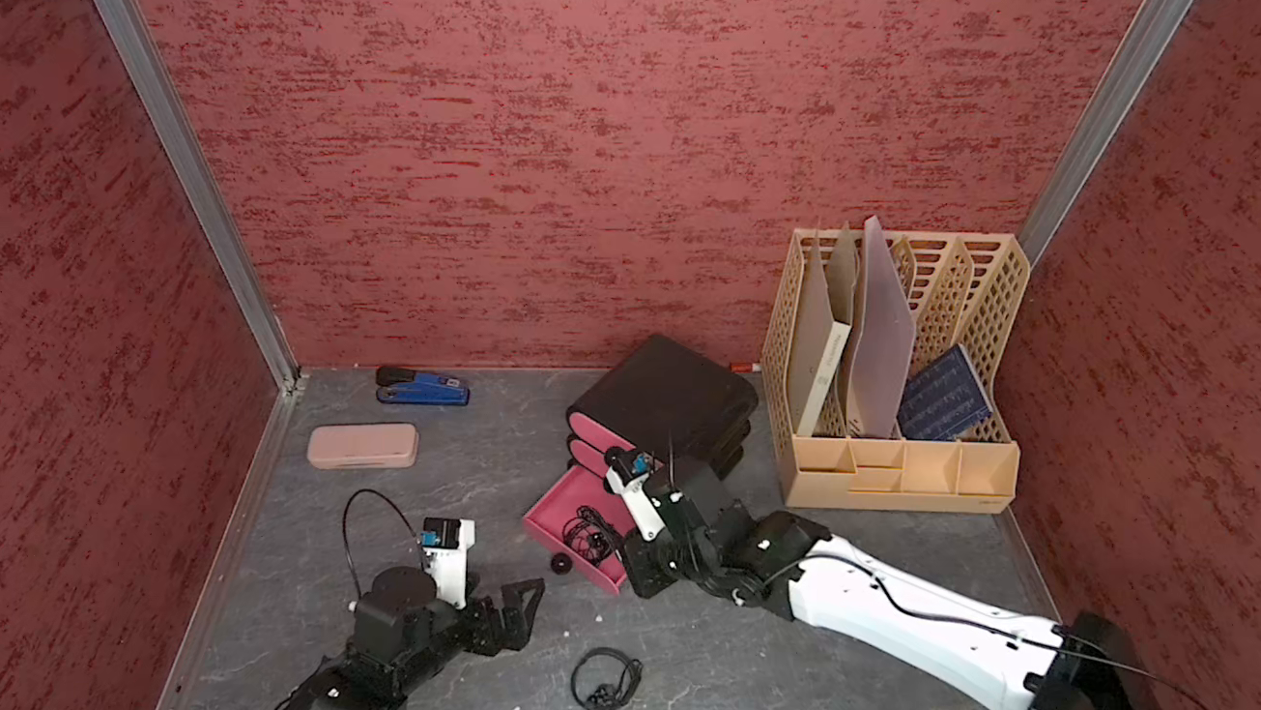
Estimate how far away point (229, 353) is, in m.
1.09
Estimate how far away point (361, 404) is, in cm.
119.1
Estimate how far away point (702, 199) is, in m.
1.01
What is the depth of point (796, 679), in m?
0.90
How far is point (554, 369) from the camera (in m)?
1.27
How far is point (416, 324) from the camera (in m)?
1.20
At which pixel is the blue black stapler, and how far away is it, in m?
(396, 384), 1.187 m
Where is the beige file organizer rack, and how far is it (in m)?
(883, 358), 1.033 m
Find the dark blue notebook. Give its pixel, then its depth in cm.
(946, 397), 103.4 cm
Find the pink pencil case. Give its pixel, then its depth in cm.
(331, 446), 110.8 cm
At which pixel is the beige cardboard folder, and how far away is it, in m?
(819, 349), 0.912 m
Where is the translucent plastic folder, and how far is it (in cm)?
(886, 331), 101.3 cm
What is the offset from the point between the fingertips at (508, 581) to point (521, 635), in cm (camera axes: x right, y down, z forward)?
2.4, 3.6, -9.2
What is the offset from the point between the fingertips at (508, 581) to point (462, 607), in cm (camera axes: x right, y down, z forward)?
-3.6, 0.7, -9.7
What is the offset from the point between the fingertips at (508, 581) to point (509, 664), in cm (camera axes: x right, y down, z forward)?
-0.9, 12.4, 8.7
